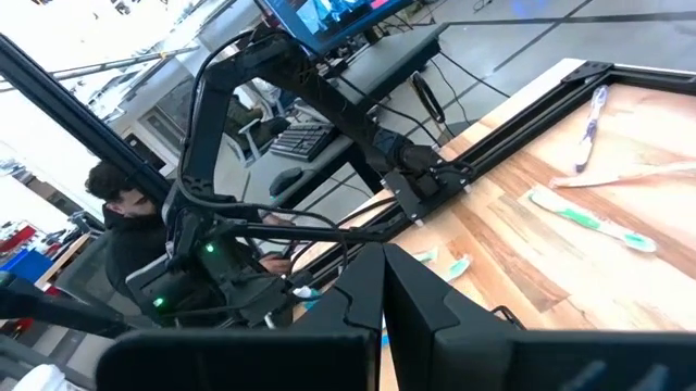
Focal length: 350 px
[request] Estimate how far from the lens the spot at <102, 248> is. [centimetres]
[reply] 123.3cm
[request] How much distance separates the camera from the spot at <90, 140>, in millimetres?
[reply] 520mm
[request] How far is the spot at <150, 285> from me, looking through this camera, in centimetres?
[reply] 43.5cm
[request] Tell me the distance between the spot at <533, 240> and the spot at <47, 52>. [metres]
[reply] 4.926m
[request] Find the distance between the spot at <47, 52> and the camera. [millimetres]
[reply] 3673mm
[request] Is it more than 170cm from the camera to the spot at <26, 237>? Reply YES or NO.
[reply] YES
